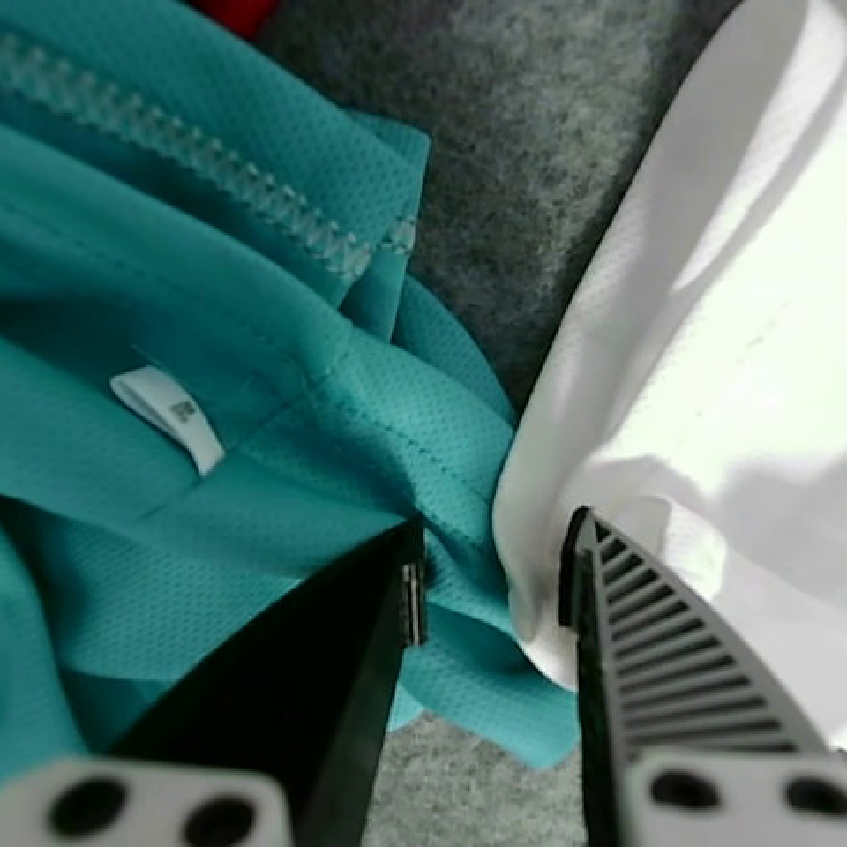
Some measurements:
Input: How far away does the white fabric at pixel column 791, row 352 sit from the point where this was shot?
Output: approx. 4.9 in
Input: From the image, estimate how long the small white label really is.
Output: approx. 0.7 in
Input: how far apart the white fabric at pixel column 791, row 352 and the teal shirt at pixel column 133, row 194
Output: approx. 3.8 in
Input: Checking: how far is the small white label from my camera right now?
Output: approx. 4.3 in
